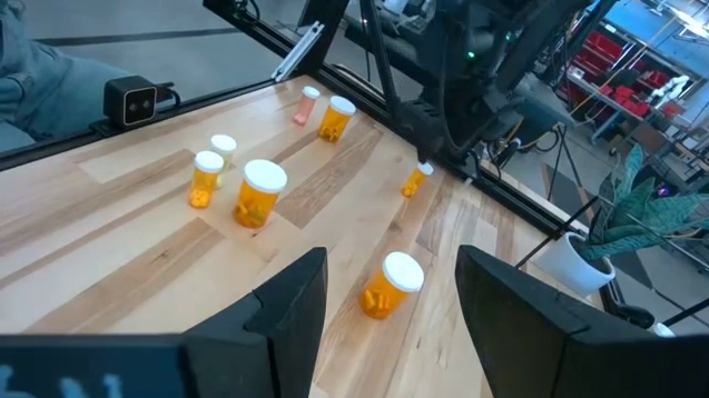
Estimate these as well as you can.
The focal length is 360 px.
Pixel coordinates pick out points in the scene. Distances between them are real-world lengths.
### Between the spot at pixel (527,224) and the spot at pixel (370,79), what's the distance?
48.7 centimetres.

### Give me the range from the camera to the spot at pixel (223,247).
36.8 centimetres.

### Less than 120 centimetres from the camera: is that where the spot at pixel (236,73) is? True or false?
False.

